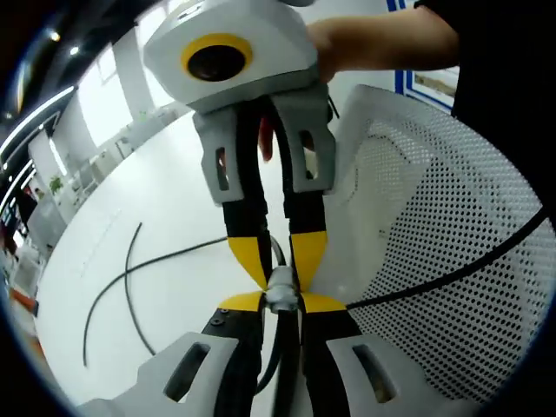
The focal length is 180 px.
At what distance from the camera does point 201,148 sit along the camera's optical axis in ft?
2.117

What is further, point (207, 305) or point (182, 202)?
point (182, 202)

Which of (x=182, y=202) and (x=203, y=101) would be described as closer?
(x=203, y=101)

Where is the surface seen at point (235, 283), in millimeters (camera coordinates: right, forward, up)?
(-66, 247, -107)

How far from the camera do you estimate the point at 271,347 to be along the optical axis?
0.590ft

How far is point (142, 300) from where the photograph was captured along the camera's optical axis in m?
0.225

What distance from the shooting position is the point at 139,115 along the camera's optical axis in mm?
1823

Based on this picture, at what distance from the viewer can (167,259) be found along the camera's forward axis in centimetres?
28.8

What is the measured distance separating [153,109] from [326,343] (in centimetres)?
289.6

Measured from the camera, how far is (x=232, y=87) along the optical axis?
70 mm

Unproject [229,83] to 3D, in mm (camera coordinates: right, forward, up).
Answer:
(-23, 67, 57)

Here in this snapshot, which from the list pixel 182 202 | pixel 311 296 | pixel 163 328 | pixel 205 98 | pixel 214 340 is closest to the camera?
pixel 214 340

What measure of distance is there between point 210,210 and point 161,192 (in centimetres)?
22.9

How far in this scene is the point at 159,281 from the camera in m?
0.253

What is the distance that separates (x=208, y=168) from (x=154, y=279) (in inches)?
11.08

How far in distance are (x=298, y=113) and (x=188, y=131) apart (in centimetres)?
104.6

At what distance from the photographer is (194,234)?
1.071 feet
